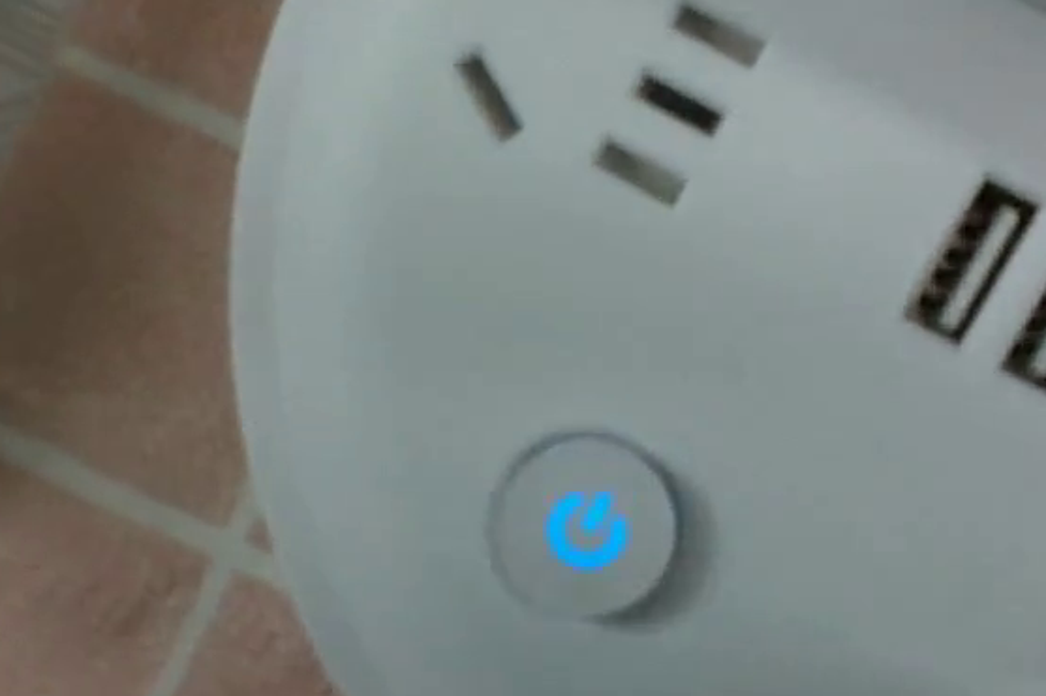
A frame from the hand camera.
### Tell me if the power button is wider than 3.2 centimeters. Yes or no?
no

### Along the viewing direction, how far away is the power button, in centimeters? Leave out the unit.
15

